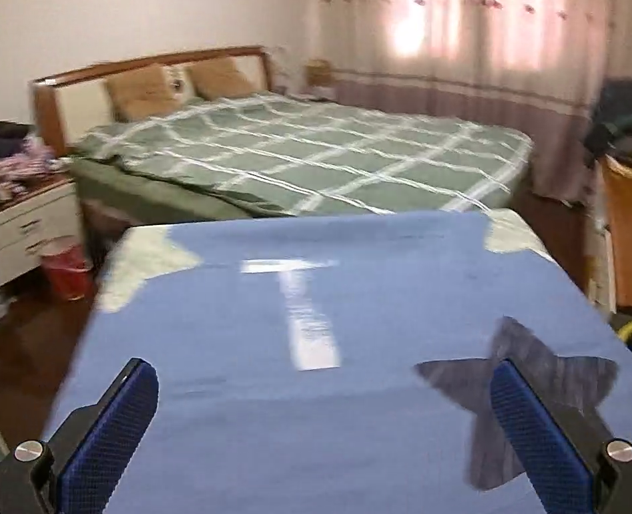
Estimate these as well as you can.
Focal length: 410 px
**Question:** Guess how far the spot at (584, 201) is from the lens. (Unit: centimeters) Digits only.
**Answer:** 257.6

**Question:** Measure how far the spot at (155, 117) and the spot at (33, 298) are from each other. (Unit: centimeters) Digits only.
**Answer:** 119.2

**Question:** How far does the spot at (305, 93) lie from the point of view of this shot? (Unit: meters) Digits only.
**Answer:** 3.655

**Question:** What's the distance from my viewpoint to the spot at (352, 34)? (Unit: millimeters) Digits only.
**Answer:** 3223

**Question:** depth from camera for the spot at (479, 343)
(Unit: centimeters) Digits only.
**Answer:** 39.1

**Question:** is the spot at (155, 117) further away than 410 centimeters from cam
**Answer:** no

